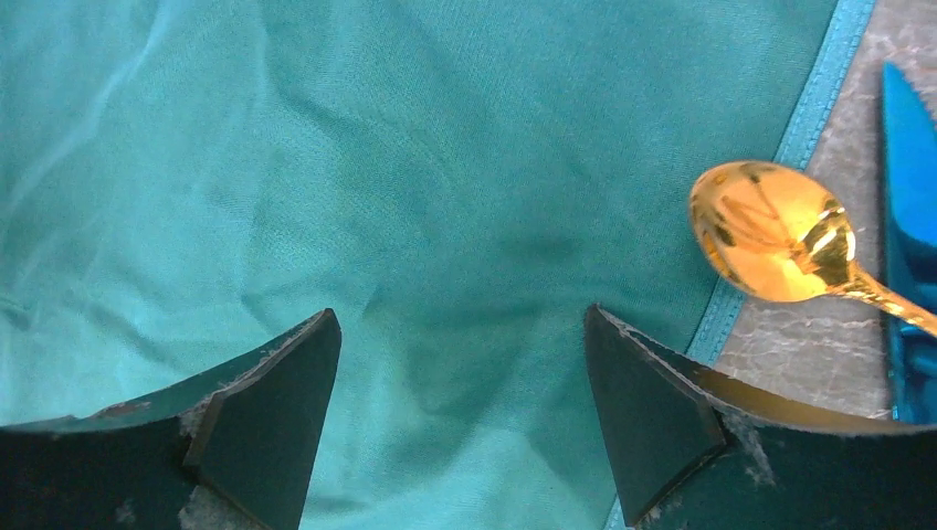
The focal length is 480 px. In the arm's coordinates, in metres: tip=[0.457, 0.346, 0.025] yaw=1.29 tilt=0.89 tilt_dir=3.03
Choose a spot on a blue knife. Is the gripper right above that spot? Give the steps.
Blue knife: pixel (908, 190)
Spot straight below the gripper: (469, 315)
Offset right in the picture ≈ 0.124 m
Offset up in the picture ≈ 0.038 m
Picture right, in the arm's axes = (cos(yaw), sin(yaw)) = (cos(1.29), sin(1.29)) = (0.277, 0.961)
Picture up, in the arm's axes = (-sin(yaw), cos(yaw)) = (-0.961, 0.277)
Move = offset right * picture right + offset up * picture up = 0.124 * (0.277, 0.961) + 0.038 * (-0.961, 0.277) = (-0.002, 0.130) m
Target = tip + move = (0.457, 0.346) + (-0.002, 0.130) = (0.455, 0.476) m
Distance to move = sqrt((-0.002)^2 + 0.130^2) = 0.130 m
Lined up (within 0.02 m)? 0.130 >= 0.02, so no
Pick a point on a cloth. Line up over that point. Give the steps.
Cloth: pixel (414, 165)
Spot straight below the gripper: (469, 315)
Offset right in the picture ≈ -0.018 m
Offset up in the picture ≈ 0.051 m
Picture right, in the arm's axes = (cos(yaw), sin(yaw)) = (cos(1.29), sin(1.29)) = (0.277, 0.961)
Picture up, in the arm's axes = (-sin(yaw), cos(yaw)) = (-0.961, 0.277)
Move = offset right * picture right + offset up * picture up = -0.018 * (0.277, 0.961) + 0.051 * (-0.961, 0.277) = (-0.054, -0.003) m
Target = tip + move = (0.457, 0.346) + (-0.054, -0.003) = (0.403, 0.343) m
Distance to move = sqrt((-0.054)^2 + (-0.003)^2) = 0.054 m
Lined up already (within 0.02 m)? 0.054 >= 0.02, so no
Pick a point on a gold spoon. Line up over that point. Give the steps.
Gold spoon: pixel (776, 236)
Spot straight below the gripper: (469, 315)
Offset right in the picture ≈ 0.087 m
Offset up in the picture ≈ 0.025 m
Picture right, in the arm's axes = (cos(yaw), sin(yaw)) = (cos(1.29), sin(1.29)) = (0.277, 0.961)
Picture up, in the arm's axes = (-sin(yaw), cos(yaw)) = (-0.961, 0.277)
Move = offset right * picture right + offset up * picture up = 0.087 * (0.277, 0.961) + 0.025 * (-0.961, 0.277) = (0.000, 0.091) m
Target = tip + move = (0.457, 0.346) + (0.000, 0.091) = (0.457, 0.437) m
Distance to move = sqrt(0.000^2 + 0.091^2) = 0.091 m
Lined up already (within 0.02 m)? 0.091 >= 0.02, so no
